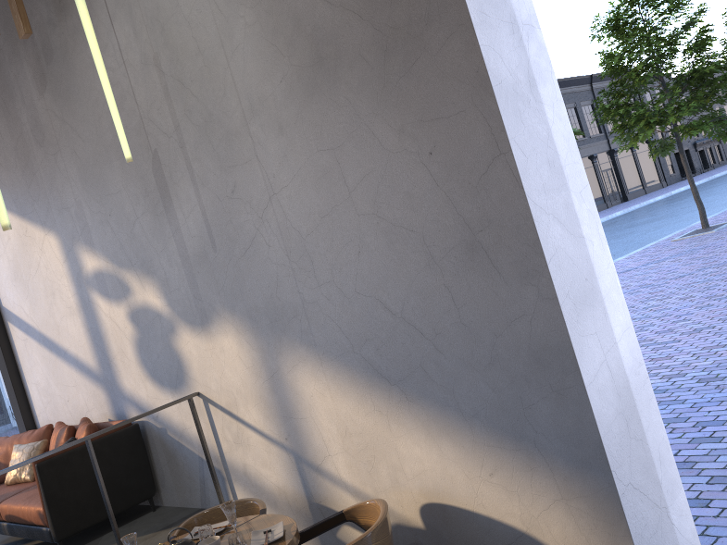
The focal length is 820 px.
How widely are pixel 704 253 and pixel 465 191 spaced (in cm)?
1392

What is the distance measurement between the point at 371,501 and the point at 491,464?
0.71m

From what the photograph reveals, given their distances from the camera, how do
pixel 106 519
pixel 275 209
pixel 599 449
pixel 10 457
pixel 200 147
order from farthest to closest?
pixel 10 457
pixel 106 519
pixel 200 147
pixel 275 209
pixel 599 449

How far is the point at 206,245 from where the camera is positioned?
5148 millimetres

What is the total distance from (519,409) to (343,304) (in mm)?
1133

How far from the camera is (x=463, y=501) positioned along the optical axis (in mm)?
4098

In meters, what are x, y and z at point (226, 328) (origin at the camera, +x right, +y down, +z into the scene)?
(-0.87, 0.36, 5.21)

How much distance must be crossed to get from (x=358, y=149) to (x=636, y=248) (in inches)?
768

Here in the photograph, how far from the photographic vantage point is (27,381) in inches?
308

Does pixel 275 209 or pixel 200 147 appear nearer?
pixel 275 209

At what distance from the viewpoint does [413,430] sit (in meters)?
4.23

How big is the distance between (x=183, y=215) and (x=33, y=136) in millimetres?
2078

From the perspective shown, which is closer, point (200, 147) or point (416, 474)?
point (416, 474)

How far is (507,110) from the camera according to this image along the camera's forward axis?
344 cm

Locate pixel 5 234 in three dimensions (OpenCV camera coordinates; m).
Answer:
(-3.26, -0.34, 7.37)

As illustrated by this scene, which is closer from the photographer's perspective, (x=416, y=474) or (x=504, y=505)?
(x=504, y=505)

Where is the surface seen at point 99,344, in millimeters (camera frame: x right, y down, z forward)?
(-2114, 578, 6533)

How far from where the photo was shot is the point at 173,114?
5.06m

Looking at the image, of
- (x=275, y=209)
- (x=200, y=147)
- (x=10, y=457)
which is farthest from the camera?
(x=10, y=457)

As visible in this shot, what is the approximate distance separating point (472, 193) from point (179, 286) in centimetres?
258

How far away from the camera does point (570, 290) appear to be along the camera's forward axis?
350 cm

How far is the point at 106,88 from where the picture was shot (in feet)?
14.8

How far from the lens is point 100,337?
6.49m
